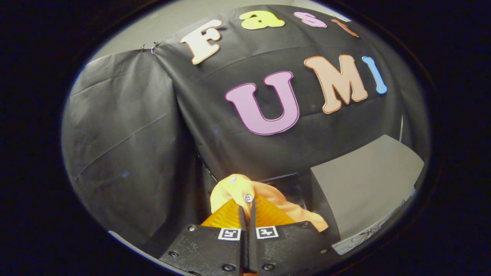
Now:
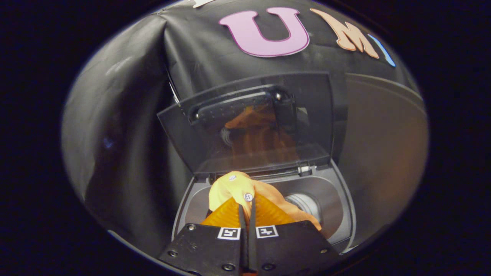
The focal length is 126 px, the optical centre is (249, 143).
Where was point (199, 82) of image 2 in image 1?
[222, 155]
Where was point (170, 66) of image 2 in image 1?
[198, 146]
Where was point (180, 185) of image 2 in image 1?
hidden
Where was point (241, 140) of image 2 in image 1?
hidden
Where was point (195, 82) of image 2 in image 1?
[219, 156]
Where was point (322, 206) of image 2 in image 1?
hidden
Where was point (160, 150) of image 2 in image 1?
[203, 202]
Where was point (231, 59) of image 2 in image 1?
[242, 137]
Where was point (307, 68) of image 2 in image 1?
[297, 139]
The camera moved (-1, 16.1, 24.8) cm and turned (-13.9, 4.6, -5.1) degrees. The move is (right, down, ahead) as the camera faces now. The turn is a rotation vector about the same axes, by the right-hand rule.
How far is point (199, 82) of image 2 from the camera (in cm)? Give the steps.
Match in image 1: (222, 155)
Lens distortion: too large to triangulate
Depth ≈ 39.2 cm
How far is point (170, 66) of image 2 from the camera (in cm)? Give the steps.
Match in image 1: (198, 146)
Lens distortion: too large to triangulate
Depth ≈ 30.5 cm
